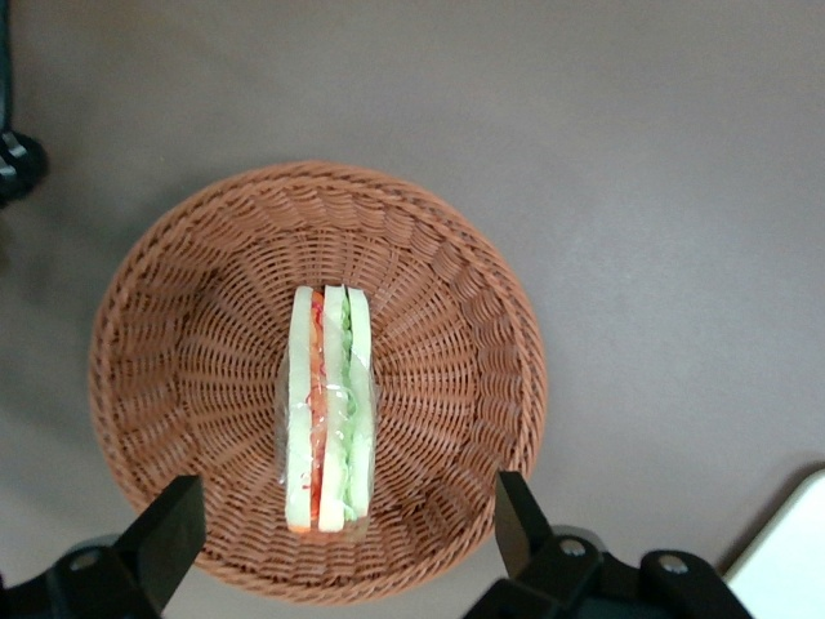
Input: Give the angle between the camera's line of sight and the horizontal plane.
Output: Approx. 82°.
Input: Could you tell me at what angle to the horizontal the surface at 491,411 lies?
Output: Approx. 65°.
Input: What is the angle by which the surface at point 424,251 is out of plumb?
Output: Approx. 30°.
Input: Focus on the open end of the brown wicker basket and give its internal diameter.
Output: Approx. 27.4 cm.
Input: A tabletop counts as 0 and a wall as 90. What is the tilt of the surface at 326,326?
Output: Approx. 44°.
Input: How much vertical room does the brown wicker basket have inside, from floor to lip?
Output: Approx. 4.5 cm.
